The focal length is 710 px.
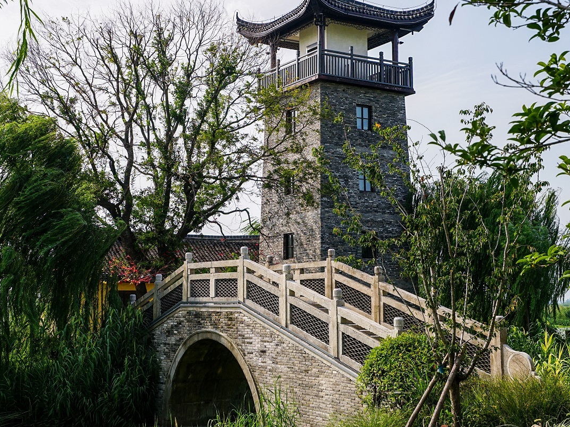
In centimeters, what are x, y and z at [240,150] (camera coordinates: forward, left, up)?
(1498, 94, 134)

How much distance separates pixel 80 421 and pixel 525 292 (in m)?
8.76

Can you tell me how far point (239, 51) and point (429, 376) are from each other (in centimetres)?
977

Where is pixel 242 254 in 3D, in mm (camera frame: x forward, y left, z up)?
(11770, 707, -681)

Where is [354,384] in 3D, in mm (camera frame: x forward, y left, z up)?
(8648, -847, -2079)

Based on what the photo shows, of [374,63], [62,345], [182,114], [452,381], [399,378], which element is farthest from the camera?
[374,63]

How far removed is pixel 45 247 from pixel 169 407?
382 cm

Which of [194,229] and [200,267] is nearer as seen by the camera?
[200,267]

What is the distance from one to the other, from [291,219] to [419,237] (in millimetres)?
12253

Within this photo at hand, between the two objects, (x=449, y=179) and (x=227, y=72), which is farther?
(x=227, y=72)

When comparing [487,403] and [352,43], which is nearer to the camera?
[487,403]

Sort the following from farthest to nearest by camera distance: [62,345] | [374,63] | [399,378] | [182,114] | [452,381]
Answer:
[374,63], [182,114], [62,345], [399,378], [452,381]

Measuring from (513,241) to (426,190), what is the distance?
1359 millimetres

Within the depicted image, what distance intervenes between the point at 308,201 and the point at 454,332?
9.49 metres

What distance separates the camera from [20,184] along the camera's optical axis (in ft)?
37.0

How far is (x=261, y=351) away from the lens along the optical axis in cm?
1081

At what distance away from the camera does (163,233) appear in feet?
48.7

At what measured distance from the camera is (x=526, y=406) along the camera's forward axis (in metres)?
6.38

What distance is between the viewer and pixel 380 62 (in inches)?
780

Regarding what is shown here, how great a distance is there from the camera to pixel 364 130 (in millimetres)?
19347

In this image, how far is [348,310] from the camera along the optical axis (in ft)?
30.0

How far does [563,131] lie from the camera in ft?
8.81

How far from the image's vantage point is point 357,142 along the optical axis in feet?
62.3
